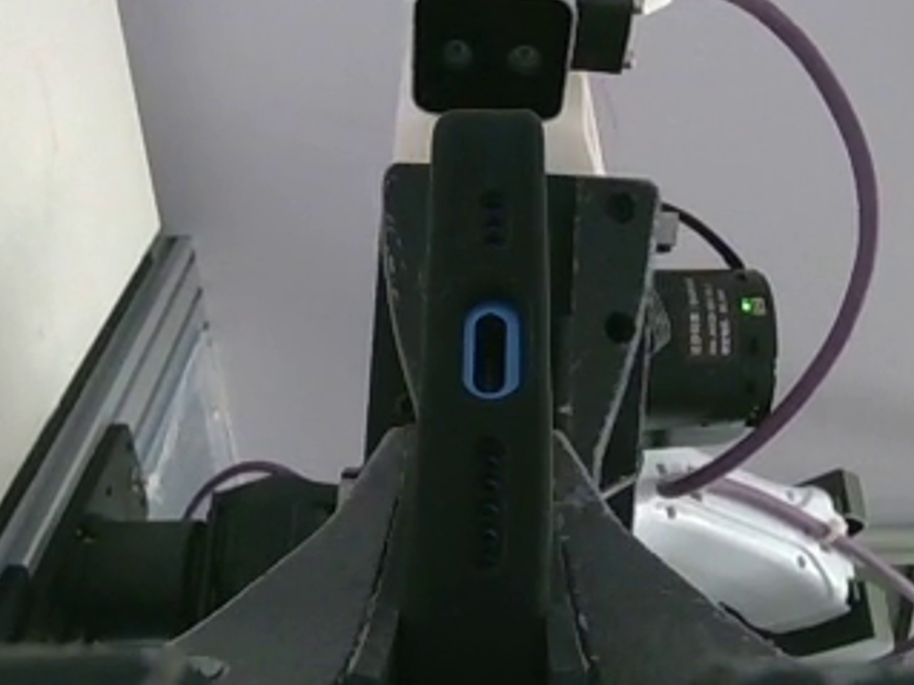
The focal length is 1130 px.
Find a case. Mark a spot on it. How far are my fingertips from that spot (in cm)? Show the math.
Where the fingertips would meet: pixel (478, 448), depth ≈ 14.9 cm
Case: pixel (491, 388), depth ≈ 10.4 cm
Ahead = object depth − fingertip depth = 10.4 − 14.9 = -4.5 cm
Right of the fingertips ≈ 0.2 cm
Down from the fingertips ≈ -1.1 cm
Total distance = √(ahead² + right² + down²) = √((-4.5)² + 0.2² + (-1.1)²) = 4.6 cm
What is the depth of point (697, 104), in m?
0.76
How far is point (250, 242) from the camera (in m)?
0.82
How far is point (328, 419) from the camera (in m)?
0.91
